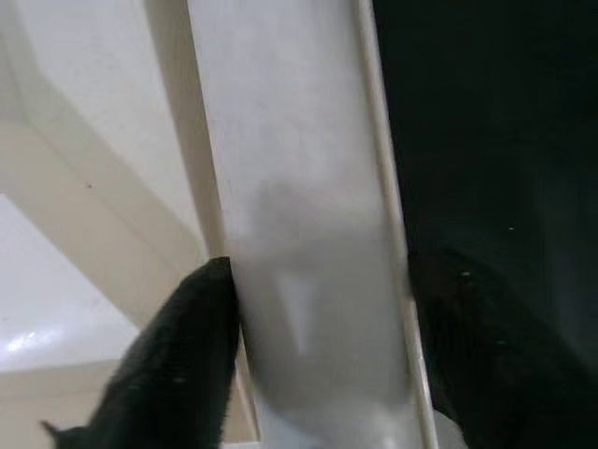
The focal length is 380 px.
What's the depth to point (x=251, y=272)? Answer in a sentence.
Along the camera's viewing axis, point (x=251, y=272) is 8.7 cm out.
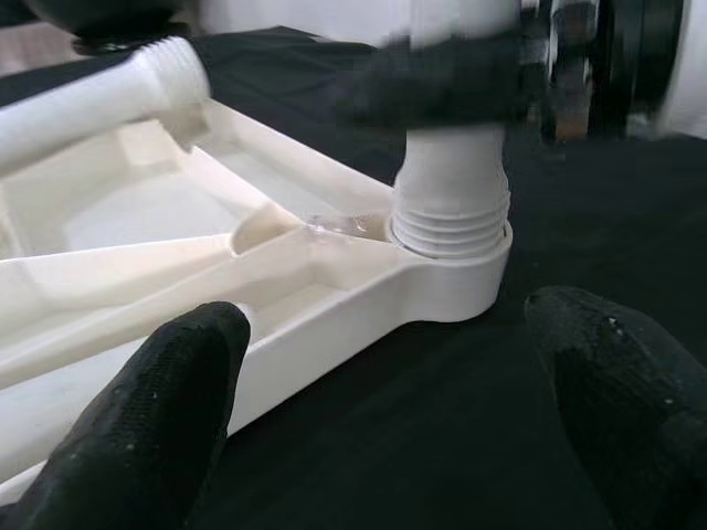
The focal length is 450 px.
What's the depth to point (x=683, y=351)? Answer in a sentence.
Along the camera's viewing axis, point (x=683, y=351) is 6.7 cm out.
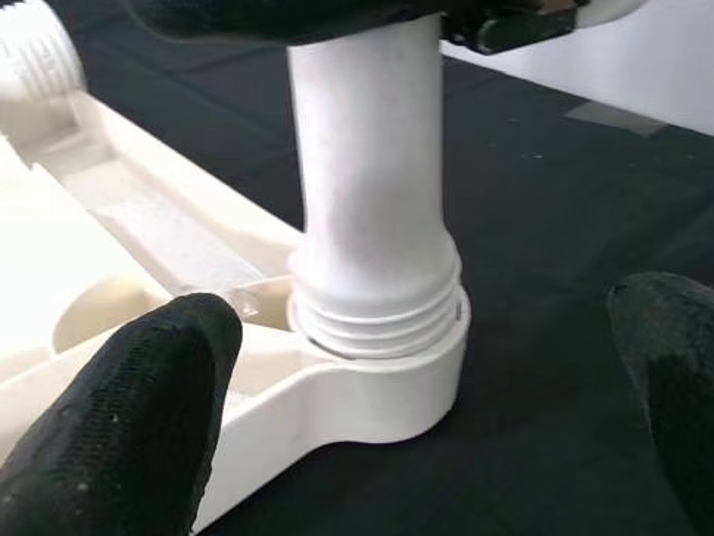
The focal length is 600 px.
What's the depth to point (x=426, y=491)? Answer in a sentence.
Along the camera's viewing axis, point (x=426, y=491) is 17.4 cm out.
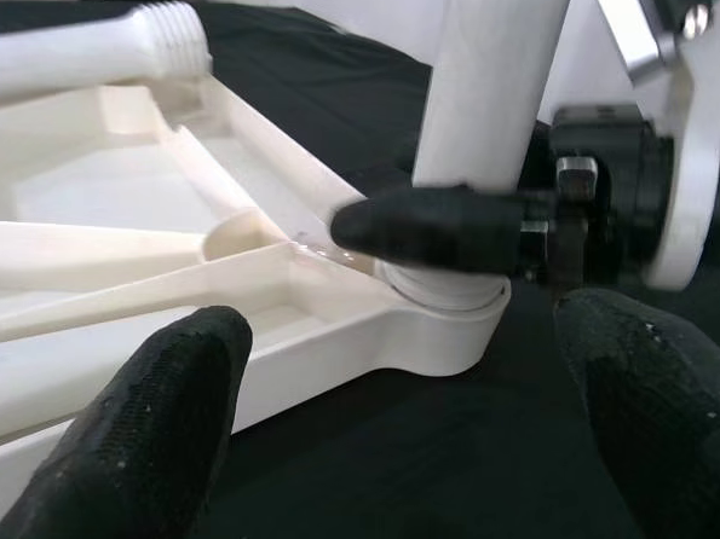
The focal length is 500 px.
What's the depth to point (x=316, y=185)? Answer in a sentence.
Along the camera's viewing axis, point (x=316, y=185) is 27.8 cm out.
